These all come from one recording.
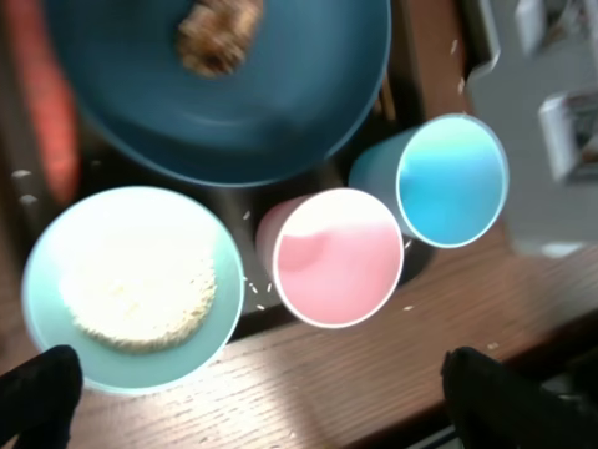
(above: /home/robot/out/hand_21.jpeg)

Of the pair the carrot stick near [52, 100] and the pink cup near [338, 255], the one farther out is the pink cup.
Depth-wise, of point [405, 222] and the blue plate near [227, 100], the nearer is point [405, 222].
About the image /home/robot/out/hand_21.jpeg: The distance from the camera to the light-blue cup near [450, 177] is 0.281 meters.
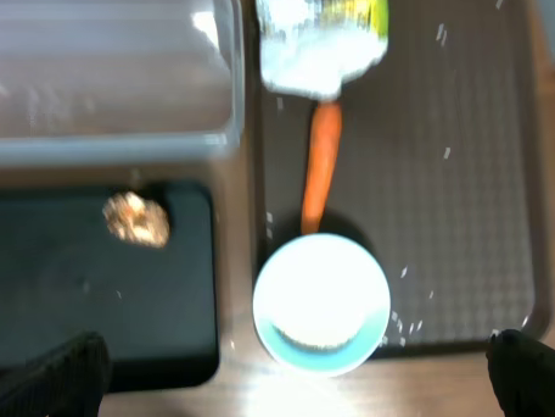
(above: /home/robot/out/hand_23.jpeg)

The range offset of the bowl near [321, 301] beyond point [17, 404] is 0.304 meters.
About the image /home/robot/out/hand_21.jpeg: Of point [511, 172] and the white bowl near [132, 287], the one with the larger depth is point [511, 172].
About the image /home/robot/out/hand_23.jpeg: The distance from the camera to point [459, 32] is 0.412 meters.
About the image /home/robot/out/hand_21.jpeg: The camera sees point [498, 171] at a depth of 0.255 meters.
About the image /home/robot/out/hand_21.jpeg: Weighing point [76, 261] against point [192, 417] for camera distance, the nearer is point [76, 261].
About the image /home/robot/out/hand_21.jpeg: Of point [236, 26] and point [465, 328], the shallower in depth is point [236, 26].
